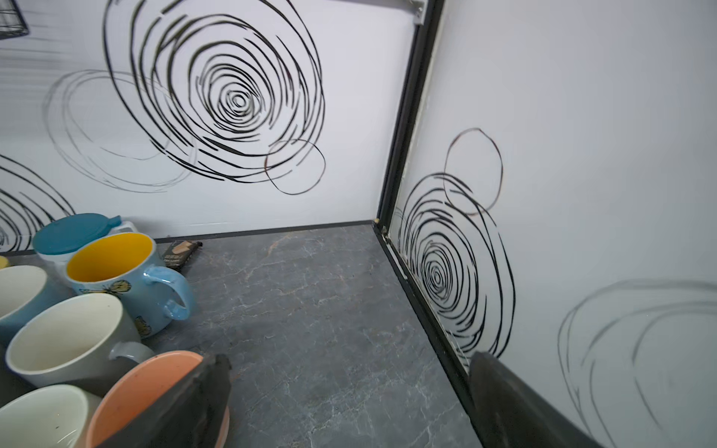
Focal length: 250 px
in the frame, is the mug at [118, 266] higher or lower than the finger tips Higher
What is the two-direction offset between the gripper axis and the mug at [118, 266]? 30.3 centimetres left, then 11.0 centimetres down
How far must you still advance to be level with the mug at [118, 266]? Roughly 21.3 centimetres
